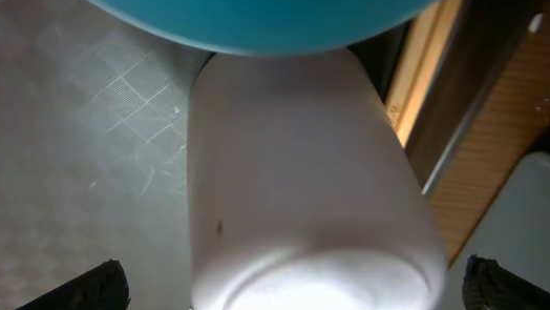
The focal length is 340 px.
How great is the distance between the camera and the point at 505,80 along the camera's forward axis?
0.141m

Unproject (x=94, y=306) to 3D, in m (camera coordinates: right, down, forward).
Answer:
(-0.044, 0.037, 0.083)

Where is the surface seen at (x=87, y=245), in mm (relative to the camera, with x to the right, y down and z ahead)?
(-94, 45, 172)

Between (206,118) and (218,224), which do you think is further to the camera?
(206,118)

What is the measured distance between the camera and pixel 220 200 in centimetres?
7.4

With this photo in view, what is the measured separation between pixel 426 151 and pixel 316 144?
0.093 metres

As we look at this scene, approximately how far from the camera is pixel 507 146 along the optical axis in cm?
16.1

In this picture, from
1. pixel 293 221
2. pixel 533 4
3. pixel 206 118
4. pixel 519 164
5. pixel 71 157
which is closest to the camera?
pixel 293 221

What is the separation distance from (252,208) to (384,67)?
3.47 inches

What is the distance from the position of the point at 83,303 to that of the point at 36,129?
0.284 feet

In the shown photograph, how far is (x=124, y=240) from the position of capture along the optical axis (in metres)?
0.173

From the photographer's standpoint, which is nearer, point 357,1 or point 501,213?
point 357,1

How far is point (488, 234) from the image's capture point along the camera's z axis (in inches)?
7.32

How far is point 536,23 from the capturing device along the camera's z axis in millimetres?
128

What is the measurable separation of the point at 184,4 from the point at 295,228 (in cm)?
5.4

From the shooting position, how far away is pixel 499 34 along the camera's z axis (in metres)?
0.125

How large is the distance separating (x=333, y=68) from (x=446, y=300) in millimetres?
194

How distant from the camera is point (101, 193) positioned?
0.509ft

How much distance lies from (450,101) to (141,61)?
0.122 metres

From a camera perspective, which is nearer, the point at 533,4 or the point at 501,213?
the point at 533,4

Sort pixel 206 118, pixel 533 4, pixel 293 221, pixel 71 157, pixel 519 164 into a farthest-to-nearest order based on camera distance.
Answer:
pixel 519 164 > pixel 71 157 > pixel 533 4 > pixel 206 118 > pixel 293 221

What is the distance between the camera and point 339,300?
6.7cm

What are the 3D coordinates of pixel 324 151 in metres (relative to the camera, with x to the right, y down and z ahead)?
(0.011, -0.001, 0.077)
